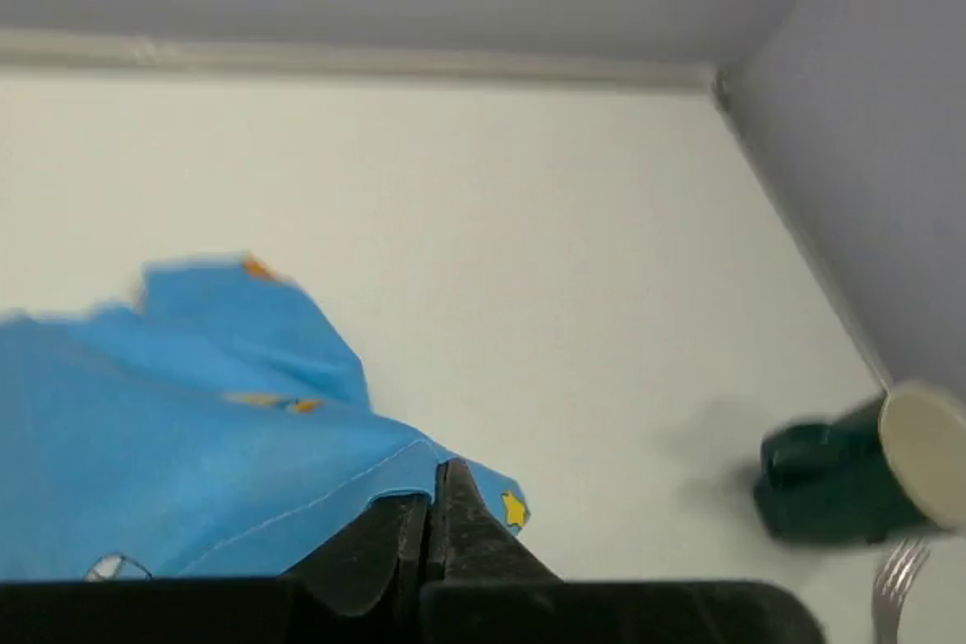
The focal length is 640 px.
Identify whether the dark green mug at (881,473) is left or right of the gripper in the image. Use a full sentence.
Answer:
The dark green mug at (881,473) is positioned to the gripper's right.
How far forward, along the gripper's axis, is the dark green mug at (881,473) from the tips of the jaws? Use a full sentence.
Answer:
Moving straight along its axis, the tool tip reaches the level of the dark green mug at (881,473) after 0.106 metres.
